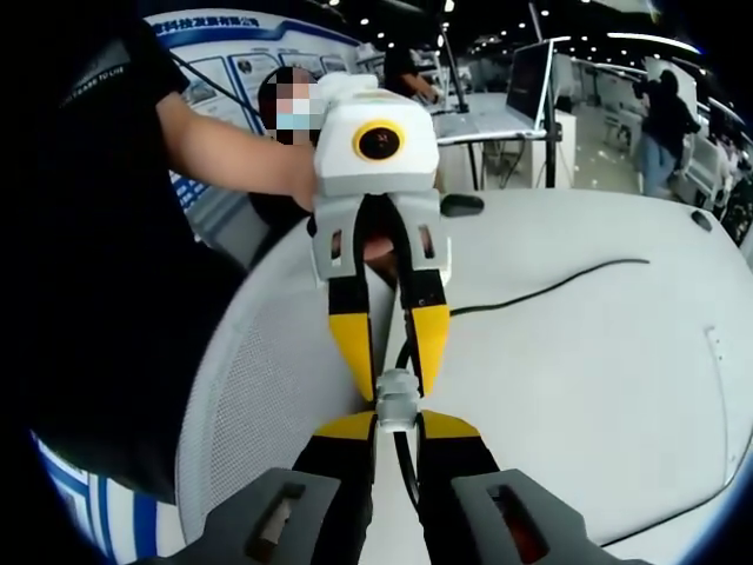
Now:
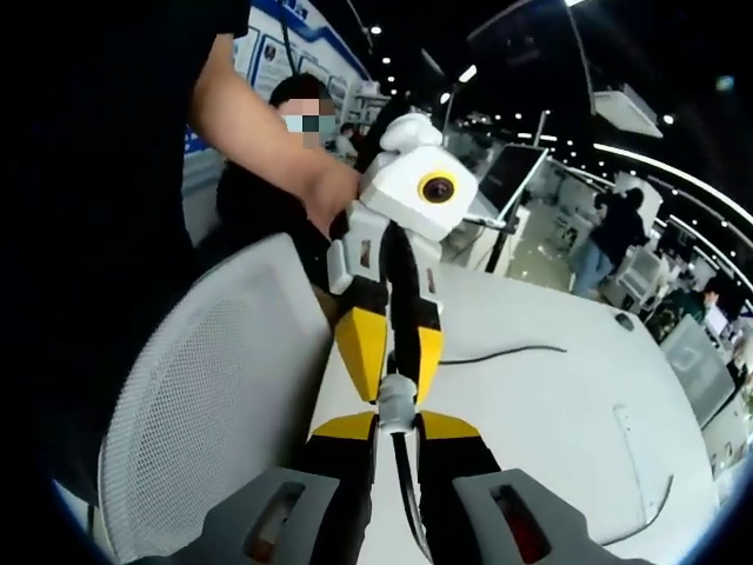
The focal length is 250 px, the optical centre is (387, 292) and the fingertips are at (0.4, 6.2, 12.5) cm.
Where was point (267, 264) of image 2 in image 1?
[297, 255]
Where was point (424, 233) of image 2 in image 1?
[407, 189]
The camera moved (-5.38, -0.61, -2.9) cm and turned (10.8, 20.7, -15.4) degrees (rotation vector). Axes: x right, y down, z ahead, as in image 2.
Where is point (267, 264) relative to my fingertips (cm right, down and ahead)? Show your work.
Same point in image 1: (297, 255)
Lens distortion: too large to triangulate
Depth by eye: about 30.2 cm
Right of the camera: about -15.8 cm
Down from the camera: about -3.7 cm
Offset = (right, down, depth) - fingertips = (-15.8, -3.7, 30.2) - (0.4, 6.2, 12.5) = (-16.2, -9.9, 17.7) cm
Between the fingers? no
